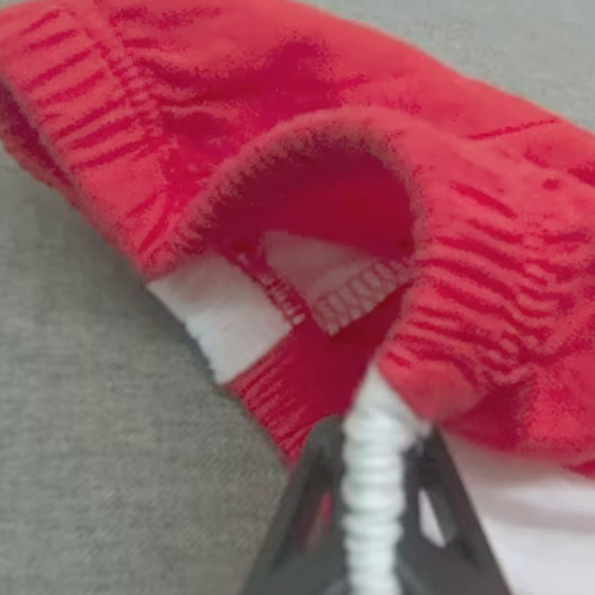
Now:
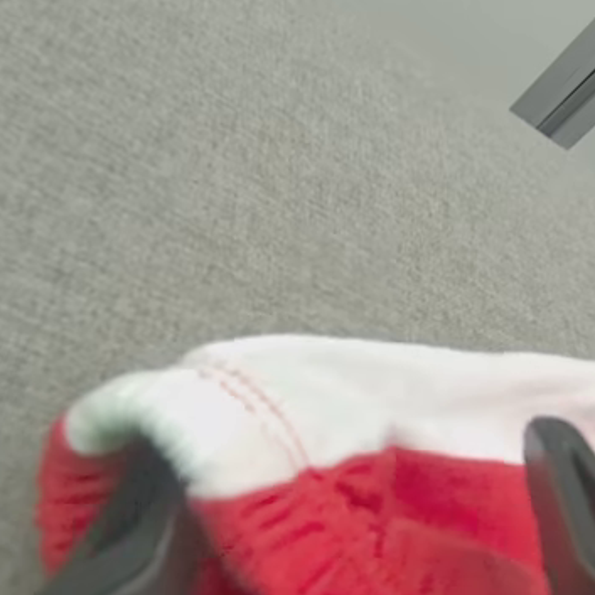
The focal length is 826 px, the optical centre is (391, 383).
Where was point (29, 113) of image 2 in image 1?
out of view
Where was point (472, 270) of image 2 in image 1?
out of view
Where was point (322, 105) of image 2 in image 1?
out of view
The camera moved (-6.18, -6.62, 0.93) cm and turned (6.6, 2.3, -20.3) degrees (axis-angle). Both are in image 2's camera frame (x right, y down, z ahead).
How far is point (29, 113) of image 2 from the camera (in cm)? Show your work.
Same point in image 1: out of view, so can't triangulate
Depth by eye ~ 15.2 cm
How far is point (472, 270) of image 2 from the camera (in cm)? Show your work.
Same point in image 1: out of view, so can't triangulate
Depth by eye ~ 21.4 cm
